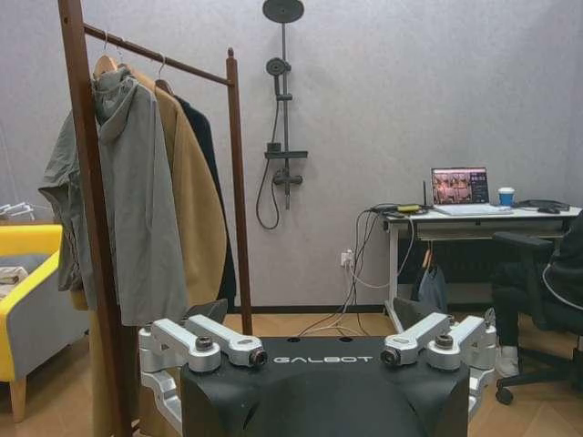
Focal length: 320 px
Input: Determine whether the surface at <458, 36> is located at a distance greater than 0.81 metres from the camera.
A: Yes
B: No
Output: A
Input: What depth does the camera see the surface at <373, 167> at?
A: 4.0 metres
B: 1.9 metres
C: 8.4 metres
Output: B
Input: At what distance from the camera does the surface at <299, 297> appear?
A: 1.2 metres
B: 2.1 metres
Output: B
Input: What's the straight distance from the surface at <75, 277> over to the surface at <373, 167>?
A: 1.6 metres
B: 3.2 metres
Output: A
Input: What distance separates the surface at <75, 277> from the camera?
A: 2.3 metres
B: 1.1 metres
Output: B
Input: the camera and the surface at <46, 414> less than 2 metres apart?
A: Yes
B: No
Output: A
